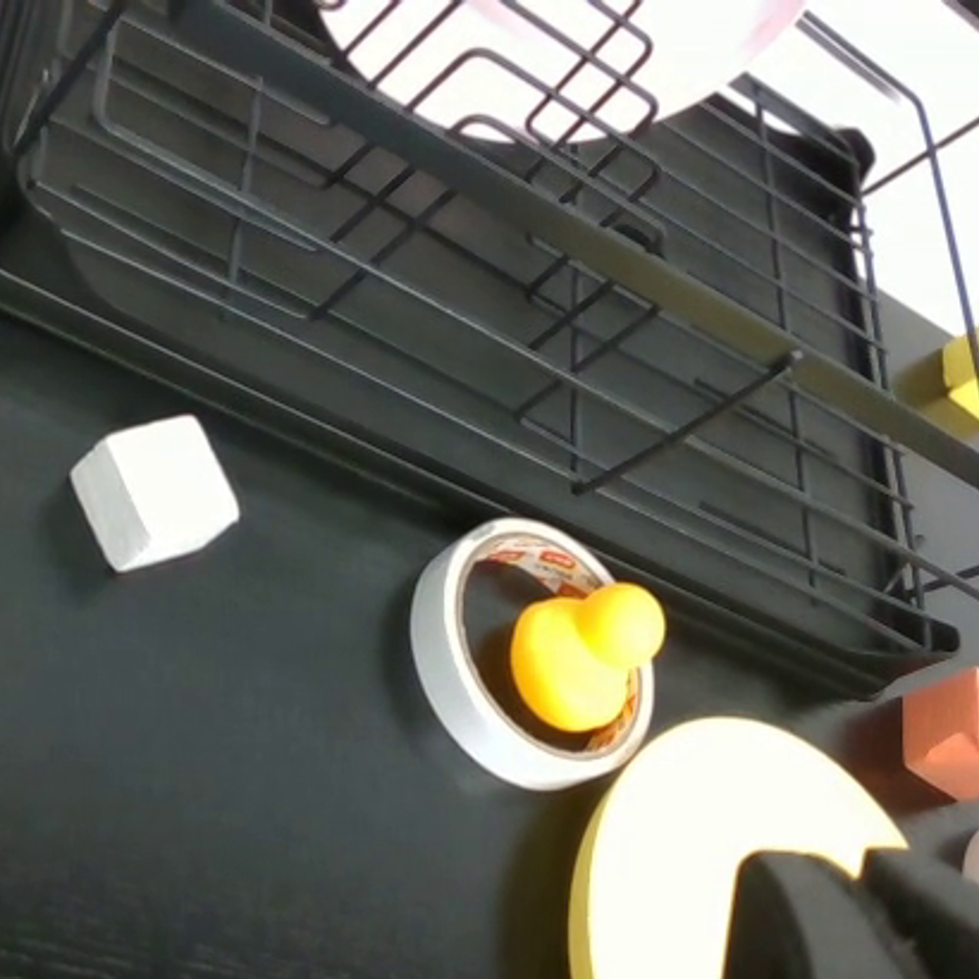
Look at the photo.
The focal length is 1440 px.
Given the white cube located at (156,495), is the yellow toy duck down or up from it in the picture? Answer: down
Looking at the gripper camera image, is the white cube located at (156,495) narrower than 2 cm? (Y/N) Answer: N
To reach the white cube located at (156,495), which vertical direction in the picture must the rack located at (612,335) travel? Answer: down
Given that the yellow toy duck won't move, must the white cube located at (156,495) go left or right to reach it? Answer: right
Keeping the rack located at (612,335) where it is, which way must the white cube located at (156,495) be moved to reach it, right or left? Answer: right
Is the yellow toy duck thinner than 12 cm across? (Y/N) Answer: Y
